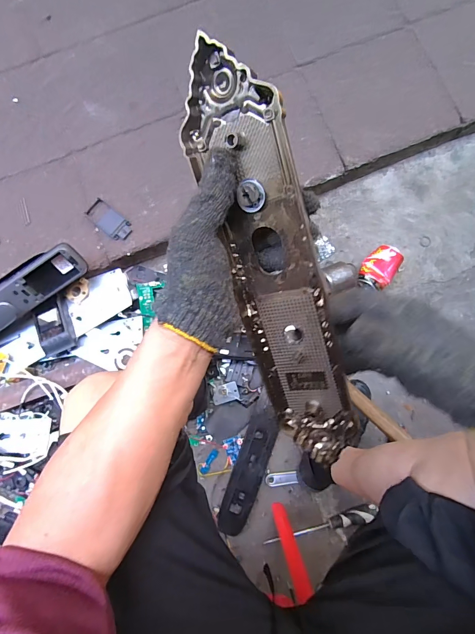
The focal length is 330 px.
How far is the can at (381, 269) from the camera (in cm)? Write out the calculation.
Endpoints: (393, 246), (368, 285)
True span ≈ 11.0 cm
Span in the image = √((393 − 368)² + (285 − 246)²) = 46 px
Depth = focal length × true span / span in the image = 330 × 11.0 / 46 = 78.9 cm
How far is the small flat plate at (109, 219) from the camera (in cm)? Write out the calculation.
Endpoints: (90, 207), (128, 236)
True span ≈ 11.6 cm
Span in the image = √((128 − 90)² + (236 − 207)²) = 48 px
Depth = focal length × true span / span in the image = 330 × 11.6 / 48 = 79.8 cm
